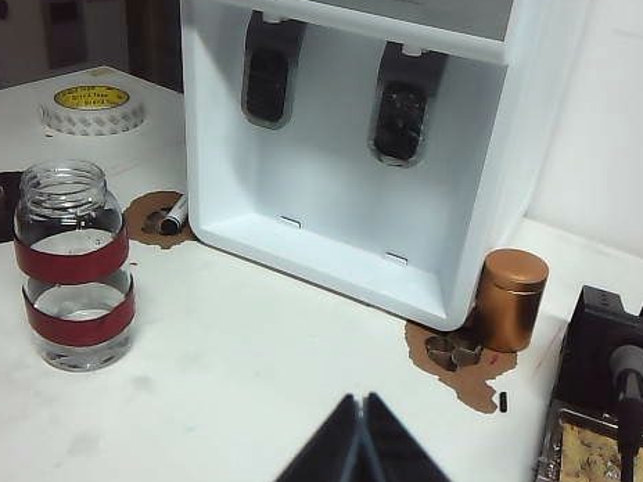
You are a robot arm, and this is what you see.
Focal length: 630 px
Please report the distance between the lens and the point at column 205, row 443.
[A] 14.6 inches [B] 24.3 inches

A

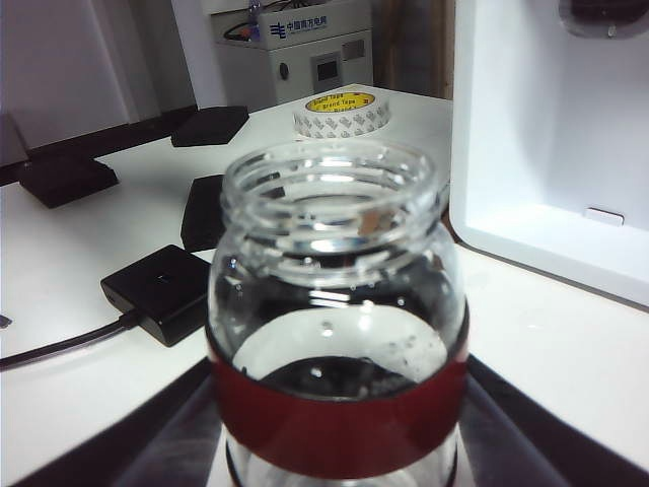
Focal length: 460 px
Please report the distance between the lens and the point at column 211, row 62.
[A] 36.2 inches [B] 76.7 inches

B

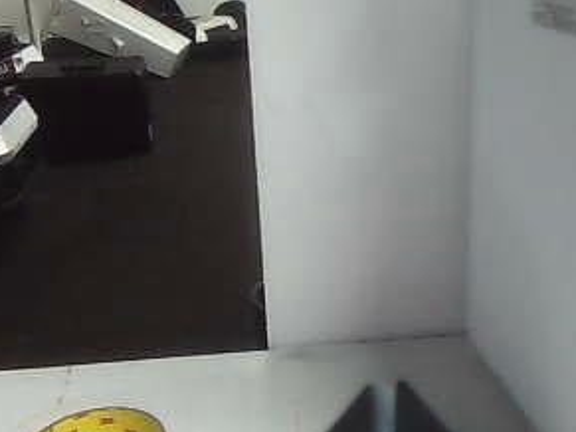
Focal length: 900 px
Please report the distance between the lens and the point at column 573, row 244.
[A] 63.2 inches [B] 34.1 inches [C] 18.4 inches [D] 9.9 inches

C

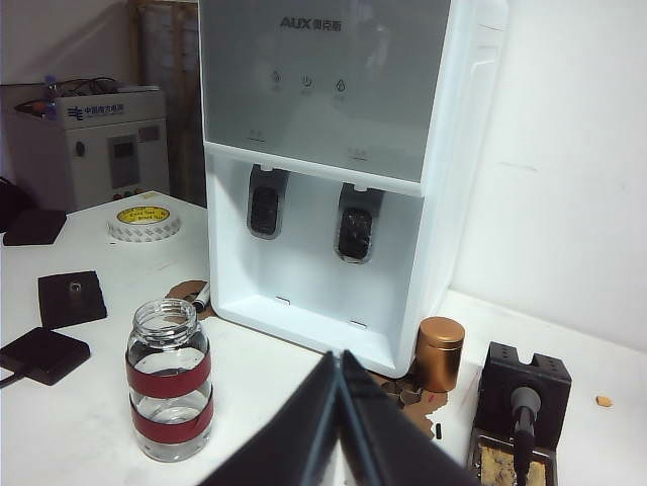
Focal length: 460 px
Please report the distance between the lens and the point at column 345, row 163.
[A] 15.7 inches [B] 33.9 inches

A

